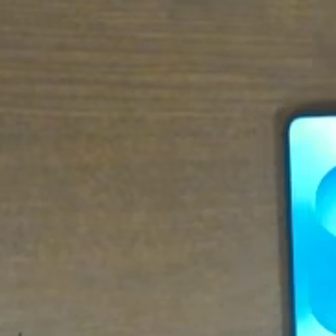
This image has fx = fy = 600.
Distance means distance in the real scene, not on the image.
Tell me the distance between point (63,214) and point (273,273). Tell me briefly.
approx 4.7 inches
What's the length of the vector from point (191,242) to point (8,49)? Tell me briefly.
Estimated: 5.5 inches.
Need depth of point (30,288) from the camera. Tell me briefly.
Roughly 13.6 inches.
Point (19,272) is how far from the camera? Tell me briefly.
Roughly 13.5 inches.
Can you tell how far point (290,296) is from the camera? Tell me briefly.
Close to 13.4 inches.
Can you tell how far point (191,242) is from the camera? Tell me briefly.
About 13.4 inches from the camera.
